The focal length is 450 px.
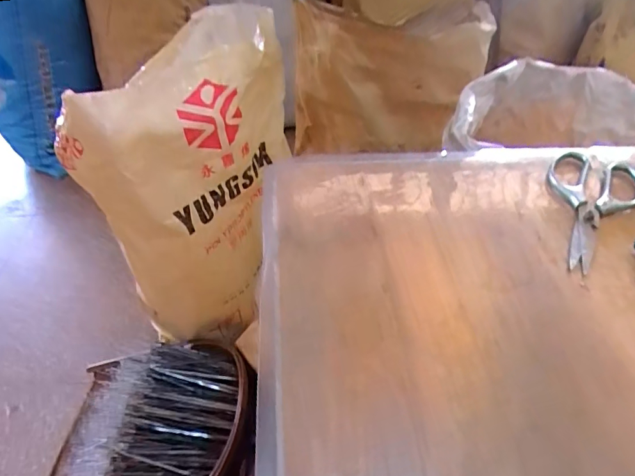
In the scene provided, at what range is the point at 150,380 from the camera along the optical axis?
825mm

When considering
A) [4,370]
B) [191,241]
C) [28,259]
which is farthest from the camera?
[28,259]

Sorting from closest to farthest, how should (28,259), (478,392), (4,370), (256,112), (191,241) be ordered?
(478,392), (191,241), (256,112), (4,370), (28,259)

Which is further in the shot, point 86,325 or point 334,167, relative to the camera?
point 86,325

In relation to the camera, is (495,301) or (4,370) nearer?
(495,301)

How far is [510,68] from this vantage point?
2.579 feet

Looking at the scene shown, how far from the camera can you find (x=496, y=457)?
0.906 ft

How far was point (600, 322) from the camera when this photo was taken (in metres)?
0.354

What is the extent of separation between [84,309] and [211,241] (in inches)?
22.71

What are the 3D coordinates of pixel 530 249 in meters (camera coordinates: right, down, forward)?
(0.202, 0.011, 0.416)

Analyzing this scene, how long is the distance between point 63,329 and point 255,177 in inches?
25.93

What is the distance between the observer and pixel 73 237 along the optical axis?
4.224 ft

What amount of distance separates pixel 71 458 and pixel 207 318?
12.49 inches

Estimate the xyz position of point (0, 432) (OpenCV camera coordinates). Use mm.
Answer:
(-635, 390, 914)

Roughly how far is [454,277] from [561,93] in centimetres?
66.8

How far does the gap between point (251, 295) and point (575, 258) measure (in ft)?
2.263

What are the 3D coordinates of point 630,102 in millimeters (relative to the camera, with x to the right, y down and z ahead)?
(536, -232, 747)

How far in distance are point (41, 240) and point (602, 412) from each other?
1.494 meters

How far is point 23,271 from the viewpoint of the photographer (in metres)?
1.338

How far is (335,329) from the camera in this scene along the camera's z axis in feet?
1.147

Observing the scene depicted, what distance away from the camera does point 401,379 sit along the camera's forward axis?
12.53 inches

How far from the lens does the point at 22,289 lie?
1.278m

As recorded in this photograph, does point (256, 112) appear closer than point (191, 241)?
No
